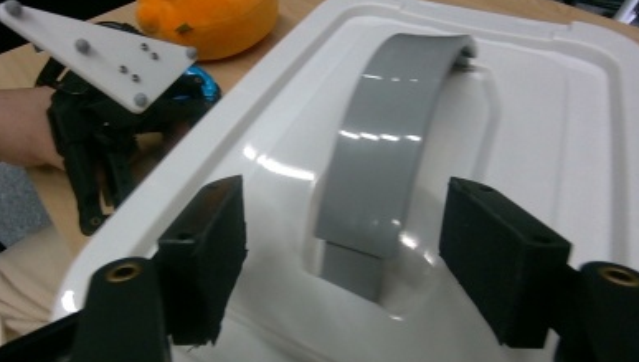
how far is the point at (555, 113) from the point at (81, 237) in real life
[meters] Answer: It comes to 0.310 m.
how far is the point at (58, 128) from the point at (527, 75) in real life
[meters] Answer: It comes to 0.262 m.
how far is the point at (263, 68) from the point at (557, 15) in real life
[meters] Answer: It comes to 0.444 m.
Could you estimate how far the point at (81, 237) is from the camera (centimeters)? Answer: 26.3 cm.
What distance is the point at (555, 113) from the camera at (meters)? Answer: 0.162 m from the camera.
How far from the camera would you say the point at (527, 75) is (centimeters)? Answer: Approximately 17.7 cm.
